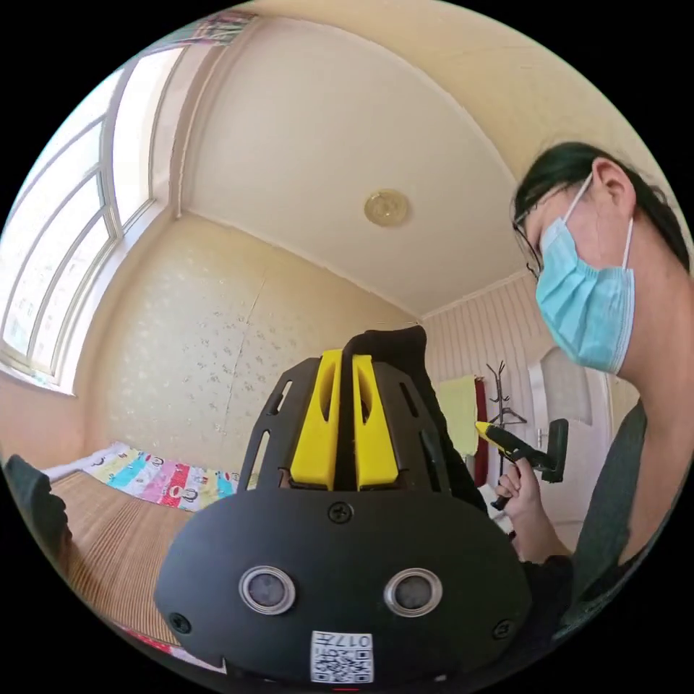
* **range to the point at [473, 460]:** 222.4cm
